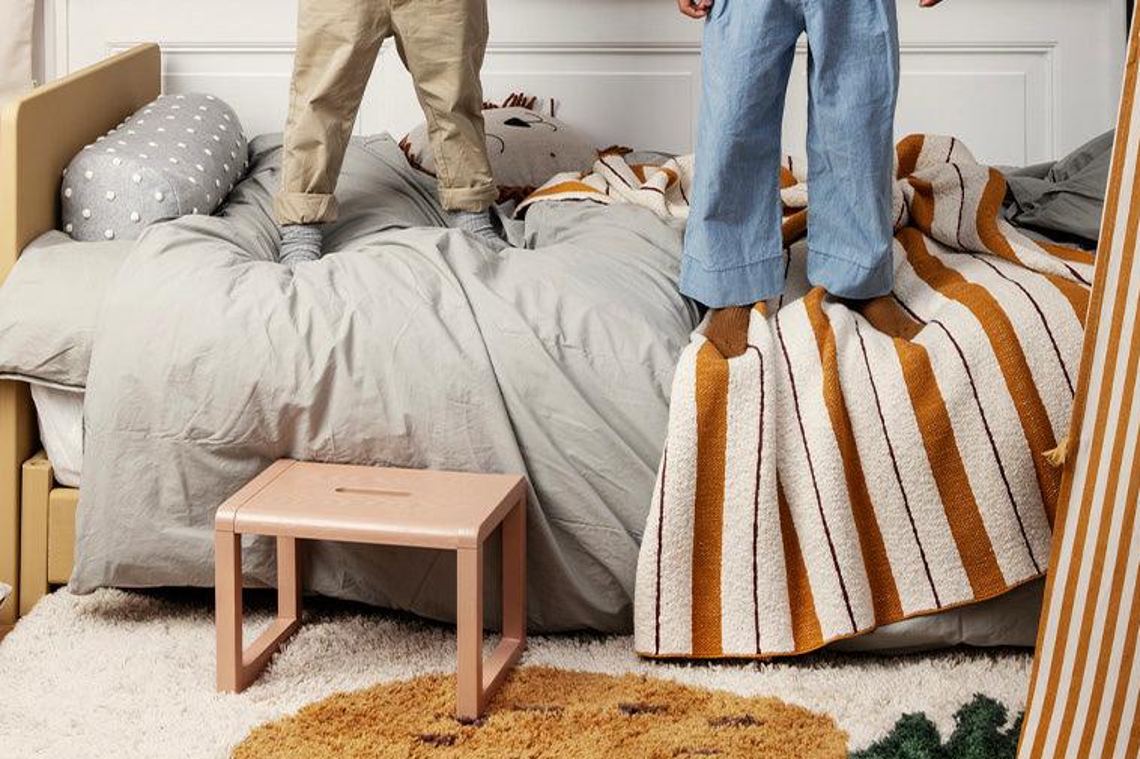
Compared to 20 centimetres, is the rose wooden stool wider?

yes

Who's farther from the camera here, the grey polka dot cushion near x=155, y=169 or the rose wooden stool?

the grey polka dot cushion

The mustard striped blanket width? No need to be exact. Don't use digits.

eighty-two centimetres

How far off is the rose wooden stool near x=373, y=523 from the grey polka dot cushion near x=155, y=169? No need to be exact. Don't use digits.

eighty-eight centimetres

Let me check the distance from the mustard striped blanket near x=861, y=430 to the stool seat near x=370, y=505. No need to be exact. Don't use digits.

sixty-five centimetres

